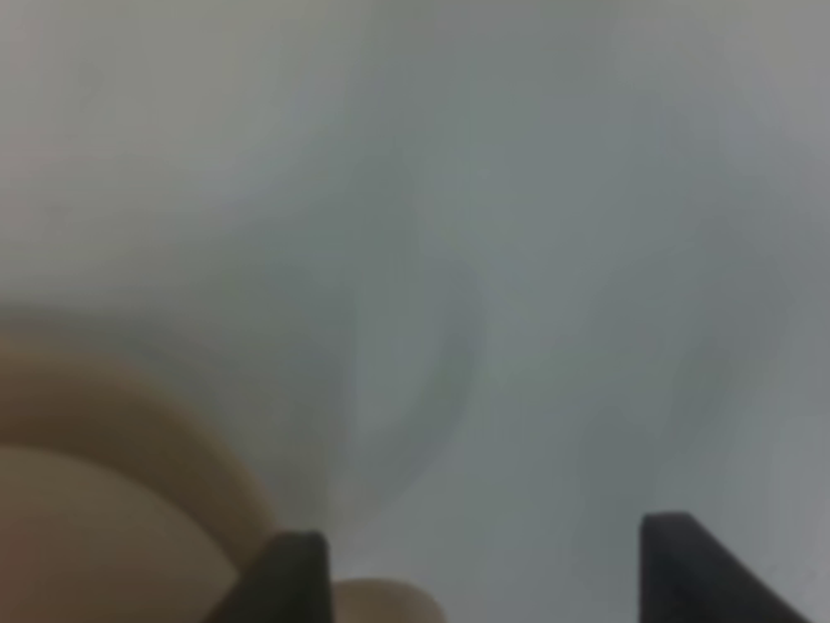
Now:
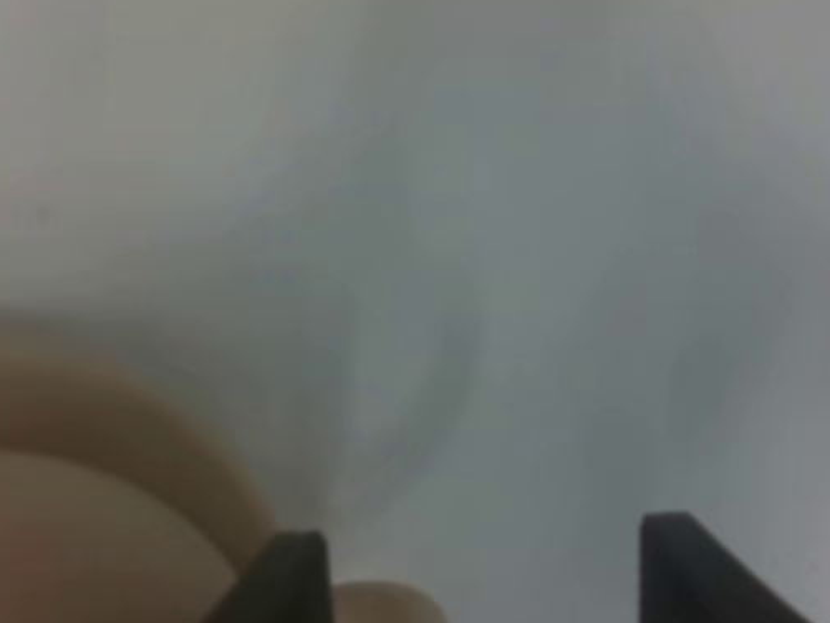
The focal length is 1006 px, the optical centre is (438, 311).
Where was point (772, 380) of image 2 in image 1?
[772, 388]
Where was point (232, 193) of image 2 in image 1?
[239, 192]
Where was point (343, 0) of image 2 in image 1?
[353, 3]
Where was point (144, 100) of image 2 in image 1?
[153, 98]
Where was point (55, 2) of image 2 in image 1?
out of view
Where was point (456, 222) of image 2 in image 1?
[461, 226]
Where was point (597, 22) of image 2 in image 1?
[604, 29]
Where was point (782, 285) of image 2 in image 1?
[783, 294]
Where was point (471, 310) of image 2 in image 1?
[474, 314]
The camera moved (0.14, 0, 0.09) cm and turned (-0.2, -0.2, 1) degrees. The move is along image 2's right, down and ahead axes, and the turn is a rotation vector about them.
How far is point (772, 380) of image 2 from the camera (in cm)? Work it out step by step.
Same point in image 1: (772, 388)
Lens distortion: small
With the camera's turn undone = (772, 388) rotated by (0.2, 0.2, -1) degrees = (777, 379)
Shift in x = 777 - 772 = 5 px, too small to triangulate
Estimated depth ≈ 22.0 cm
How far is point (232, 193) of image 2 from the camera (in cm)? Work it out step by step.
Same point in image 1: (239, 192)
Lens distortion: small
With the camera's turn undone = (239, 192) rotated by (0.2, 0.2, -1) degrees = (240, 192)
Shift in x = 240 - 232 = 8 px, too small to triangulate
Estimated depth ≈ 19.0 cm
